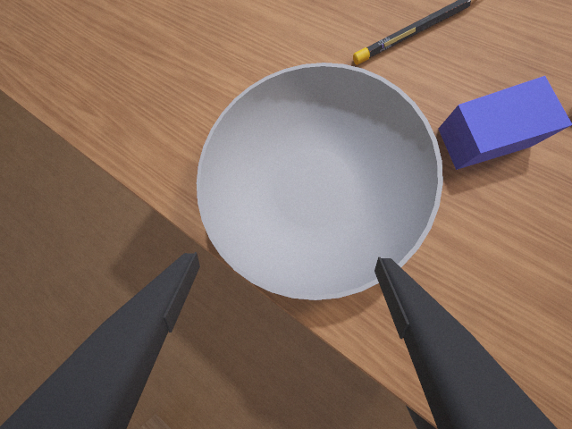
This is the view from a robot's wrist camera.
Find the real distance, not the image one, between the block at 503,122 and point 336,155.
roughly 12 cm

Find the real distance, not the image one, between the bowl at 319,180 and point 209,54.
roughly 19 cm

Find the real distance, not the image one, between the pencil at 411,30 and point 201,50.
roughly 21 cm

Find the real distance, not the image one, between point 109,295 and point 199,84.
roughly 143 cm

